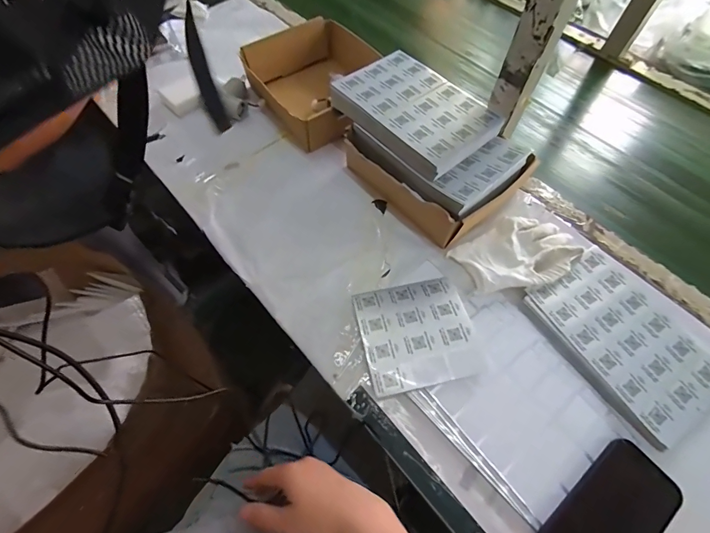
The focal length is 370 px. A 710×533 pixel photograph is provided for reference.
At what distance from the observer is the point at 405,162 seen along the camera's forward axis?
18.73 inches

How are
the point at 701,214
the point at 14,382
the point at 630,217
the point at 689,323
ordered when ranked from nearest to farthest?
1. the point at 689,323
2. the point at 14,382
3. the point at 701,214
4. the point at 630,217

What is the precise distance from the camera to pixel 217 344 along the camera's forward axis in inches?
42.79

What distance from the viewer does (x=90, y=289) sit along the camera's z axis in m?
0.823

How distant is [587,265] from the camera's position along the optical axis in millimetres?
487

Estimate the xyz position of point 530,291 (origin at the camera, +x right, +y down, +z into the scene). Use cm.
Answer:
(22.1, 3.2, 46.9)

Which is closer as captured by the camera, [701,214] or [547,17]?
[547,17]

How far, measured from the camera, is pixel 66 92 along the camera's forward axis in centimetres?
17.9

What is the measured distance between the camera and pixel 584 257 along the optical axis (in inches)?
19.37

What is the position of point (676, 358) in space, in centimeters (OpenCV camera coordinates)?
(37.4, 10.7, 43.1)

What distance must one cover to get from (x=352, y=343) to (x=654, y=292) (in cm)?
38.7

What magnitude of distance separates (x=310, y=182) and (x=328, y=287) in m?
0.177

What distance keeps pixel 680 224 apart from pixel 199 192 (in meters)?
1.296

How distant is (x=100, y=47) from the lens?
0.614 ft

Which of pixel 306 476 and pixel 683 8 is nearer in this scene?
pixel 306 476

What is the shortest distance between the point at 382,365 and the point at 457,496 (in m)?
0.148

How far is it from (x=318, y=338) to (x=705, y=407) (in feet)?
1.428

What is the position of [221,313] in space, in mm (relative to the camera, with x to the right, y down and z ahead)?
(-396, 139, 1101)

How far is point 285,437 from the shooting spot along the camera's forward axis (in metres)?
0.583

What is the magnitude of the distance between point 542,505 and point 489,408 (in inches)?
3.90

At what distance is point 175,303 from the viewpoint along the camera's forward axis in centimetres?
120.5

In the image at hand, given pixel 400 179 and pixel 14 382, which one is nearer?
pixel 400 179

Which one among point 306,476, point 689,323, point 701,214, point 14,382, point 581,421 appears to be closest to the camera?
point 306,476
